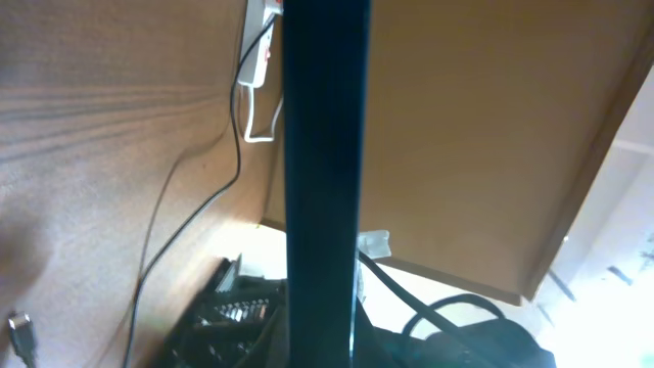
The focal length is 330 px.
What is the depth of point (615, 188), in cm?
217.2
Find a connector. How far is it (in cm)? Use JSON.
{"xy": [21, 327], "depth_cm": 19.6}
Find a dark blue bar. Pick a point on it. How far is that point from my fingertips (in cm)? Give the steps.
Where the fingertips would meet: at (324, 302), depth ~ 9.5 cm
Dark blue bar: at (325, 25), depth ~ 4.9 cm
Ahead = object depth - fingertip depth = 4.9 - 9.5 = -4.6 cm
Right of the fingertips ~ 0.1 cm
Down from the fingertips ~ -5.7 cm
Total distance = sqrt(ahead**2 + right**2 + down**2) = sqrt((-4.6)**2 + 0.1**2 + (-5.7)**2) = 7.3 cm
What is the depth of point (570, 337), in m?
2.378
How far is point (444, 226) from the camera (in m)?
0.888
